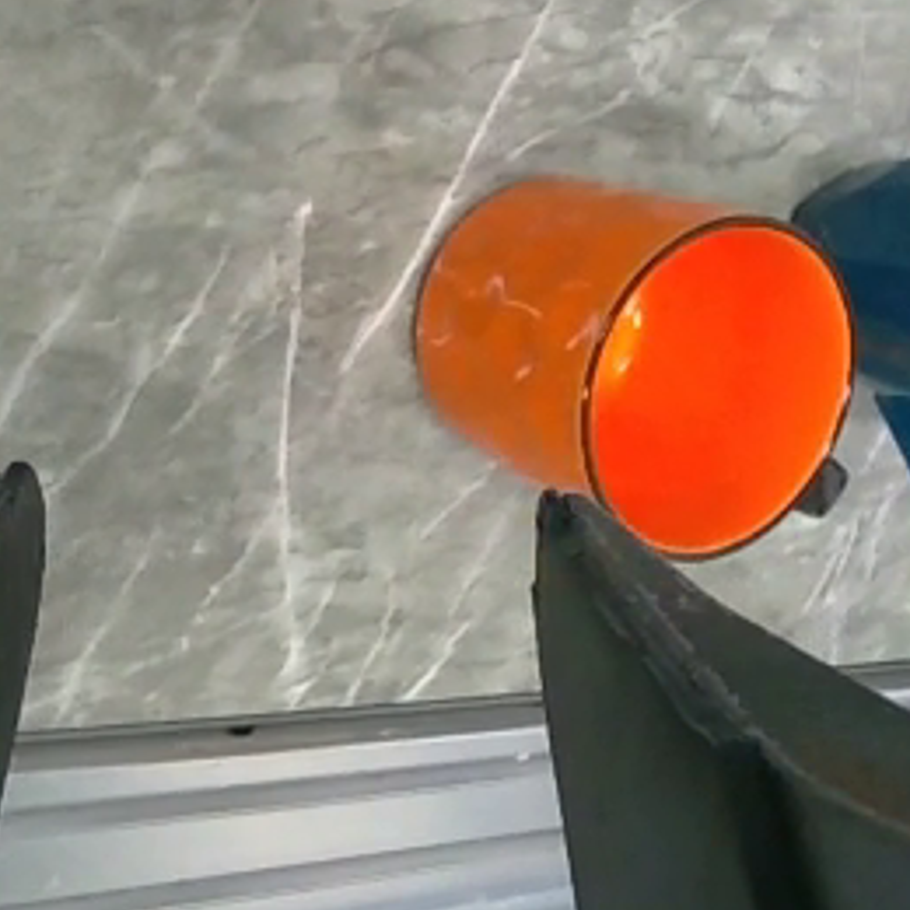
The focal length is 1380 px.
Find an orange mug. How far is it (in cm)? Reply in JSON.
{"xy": [645, 351], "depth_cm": 40.0}
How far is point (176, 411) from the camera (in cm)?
36.0
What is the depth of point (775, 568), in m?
0.488
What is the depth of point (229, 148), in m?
0.348
